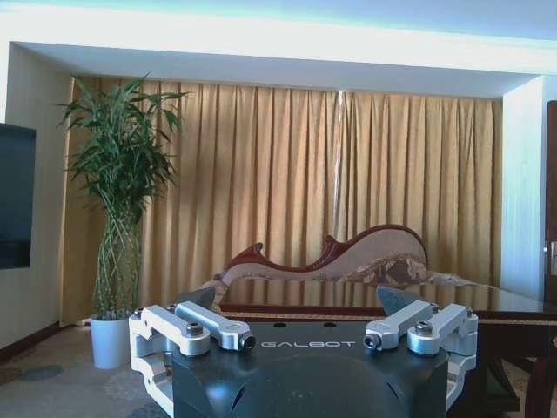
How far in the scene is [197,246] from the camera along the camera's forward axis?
3234mm

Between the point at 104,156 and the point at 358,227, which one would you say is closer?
the point at 104,156

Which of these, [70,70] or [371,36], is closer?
[371,36]

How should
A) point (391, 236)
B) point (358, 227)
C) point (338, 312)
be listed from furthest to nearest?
point (358, 227), point (391, 236), point (338, 312)

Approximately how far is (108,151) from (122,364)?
1.516 m

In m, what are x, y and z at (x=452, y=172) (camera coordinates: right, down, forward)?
(1.700, -0.402, 3.365)

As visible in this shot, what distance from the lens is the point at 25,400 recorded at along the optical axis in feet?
6.447

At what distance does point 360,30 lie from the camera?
2.498 metres

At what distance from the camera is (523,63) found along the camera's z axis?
8.421ft

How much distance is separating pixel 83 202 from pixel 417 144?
3.233m

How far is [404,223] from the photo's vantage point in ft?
10.866

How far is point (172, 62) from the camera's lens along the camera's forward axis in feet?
8.708

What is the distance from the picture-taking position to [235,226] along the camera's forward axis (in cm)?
325.4

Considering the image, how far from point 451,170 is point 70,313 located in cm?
387.0

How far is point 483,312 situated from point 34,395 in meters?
2.418

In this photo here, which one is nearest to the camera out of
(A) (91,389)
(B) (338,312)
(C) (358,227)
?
(B) (338,312)

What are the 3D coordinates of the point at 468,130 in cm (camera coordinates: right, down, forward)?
(189.4, -83.7, 341.5)

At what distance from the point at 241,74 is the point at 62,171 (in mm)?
1830

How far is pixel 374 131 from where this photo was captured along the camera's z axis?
3366mm

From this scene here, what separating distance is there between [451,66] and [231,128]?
190.2 centimetres

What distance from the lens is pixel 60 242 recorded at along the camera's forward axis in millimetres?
3082

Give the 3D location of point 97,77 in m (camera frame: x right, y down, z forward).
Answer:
(-1.668, -1.247, 3.105)
